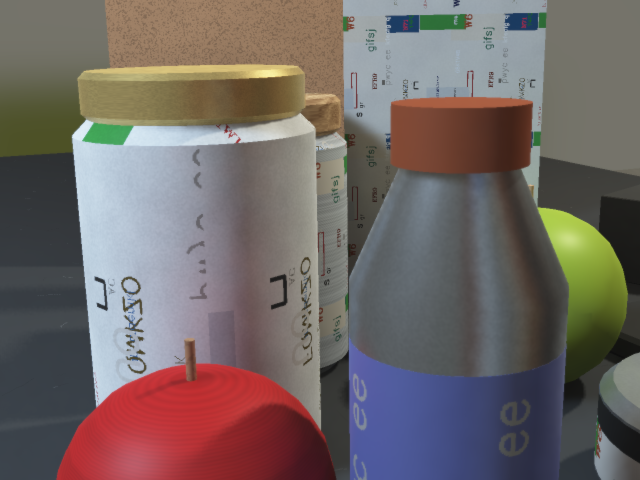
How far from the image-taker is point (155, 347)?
0.249 m

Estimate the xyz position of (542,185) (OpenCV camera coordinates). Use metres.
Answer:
(0.217, -0.053, 0.800)

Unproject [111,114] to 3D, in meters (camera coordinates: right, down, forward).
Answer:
(-0.061, -0.037, 0.240)

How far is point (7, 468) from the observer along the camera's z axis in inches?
11.28

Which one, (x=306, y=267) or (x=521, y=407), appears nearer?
(x=521, y=407)

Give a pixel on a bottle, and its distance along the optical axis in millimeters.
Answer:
(457, 305), 162 millimeters

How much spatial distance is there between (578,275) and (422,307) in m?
0.164

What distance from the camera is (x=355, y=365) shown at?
18.2 cm

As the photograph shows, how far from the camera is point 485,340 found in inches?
6.42

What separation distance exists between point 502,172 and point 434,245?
0.069 ft

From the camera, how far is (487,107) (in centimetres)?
16.2

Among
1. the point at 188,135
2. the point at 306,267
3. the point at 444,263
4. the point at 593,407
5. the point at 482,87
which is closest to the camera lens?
the point at 444,263

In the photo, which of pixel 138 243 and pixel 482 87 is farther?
pixel 482 87

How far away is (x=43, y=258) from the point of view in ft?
1.849

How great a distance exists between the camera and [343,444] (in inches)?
11.78

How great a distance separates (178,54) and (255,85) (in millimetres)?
294

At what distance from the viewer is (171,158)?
0.767 ft

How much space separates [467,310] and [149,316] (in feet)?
0.385
